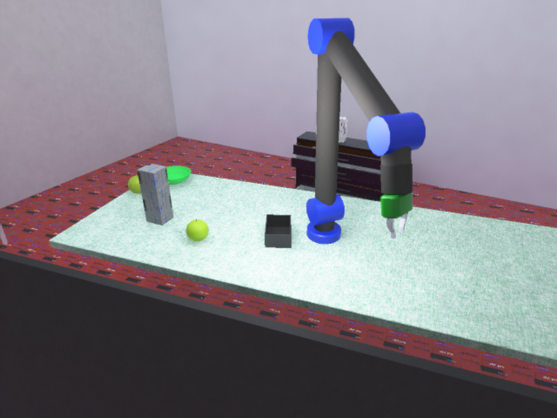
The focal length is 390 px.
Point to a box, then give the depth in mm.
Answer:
(156,193), 1379 mm

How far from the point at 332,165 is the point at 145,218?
74.4cm

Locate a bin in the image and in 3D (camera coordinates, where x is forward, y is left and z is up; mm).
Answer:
(278,227), at (1421, 2, -68)

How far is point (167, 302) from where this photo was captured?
0.713 metres

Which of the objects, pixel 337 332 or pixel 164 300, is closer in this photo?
pixel 164 300

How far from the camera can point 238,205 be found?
62.31 inches

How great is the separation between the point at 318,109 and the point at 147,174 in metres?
0.627

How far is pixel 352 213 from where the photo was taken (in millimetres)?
1518

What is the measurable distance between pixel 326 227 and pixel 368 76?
0.531 meters

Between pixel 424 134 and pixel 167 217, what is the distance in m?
0.953

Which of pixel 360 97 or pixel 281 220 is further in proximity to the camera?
pixel 281 220

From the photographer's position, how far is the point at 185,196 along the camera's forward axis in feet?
5.423

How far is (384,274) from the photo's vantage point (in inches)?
46.62

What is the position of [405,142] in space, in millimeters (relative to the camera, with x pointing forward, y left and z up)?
(894, -289, 152)

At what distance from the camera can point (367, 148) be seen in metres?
2.785

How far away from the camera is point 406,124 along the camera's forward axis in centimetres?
88.8

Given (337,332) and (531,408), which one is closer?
(531,408)

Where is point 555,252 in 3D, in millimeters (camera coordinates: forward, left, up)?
(1283, -908, -144)

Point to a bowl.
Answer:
(177, 173)

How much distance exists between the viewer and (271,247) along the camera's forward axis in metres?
1.311
